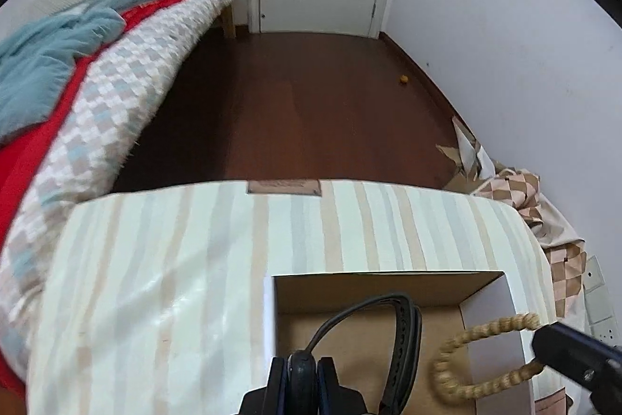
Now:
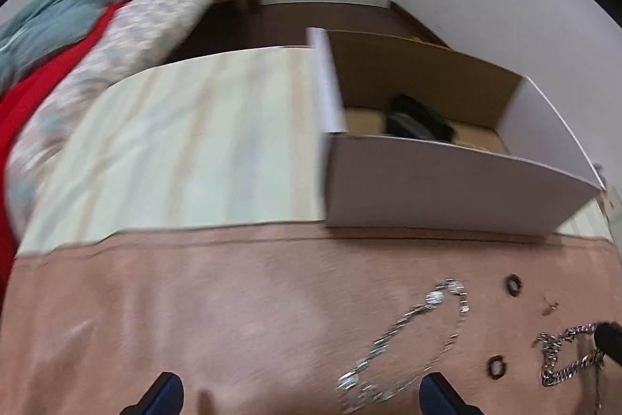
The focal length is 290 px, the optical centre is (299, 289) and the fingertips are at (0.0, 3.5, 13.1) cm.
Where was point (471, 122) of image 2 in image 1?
[434, 305]
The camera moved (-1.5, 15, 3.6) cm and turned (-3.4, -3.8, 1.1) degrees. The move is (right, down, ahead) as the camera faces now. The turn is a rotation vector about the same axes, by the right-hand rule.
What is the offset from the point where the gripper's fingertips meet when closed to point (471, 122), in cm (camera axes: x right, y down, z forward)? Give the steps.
Match in image 1: (434, 305)
Lens distortion: too large to triangulate
Depth ≈ 18.9 cm
Right of the camera ≈ 15.0 cm
Down from the camera ≈ -14.7 cm
From the fingertips = (right, down, depth) − fingertips = (15.0, -14.7, 18.9) − (0.0, 3.5, 13.1) = (15.0, -18.2, 5.8) cm
Would closing now pinch that exact spot? no
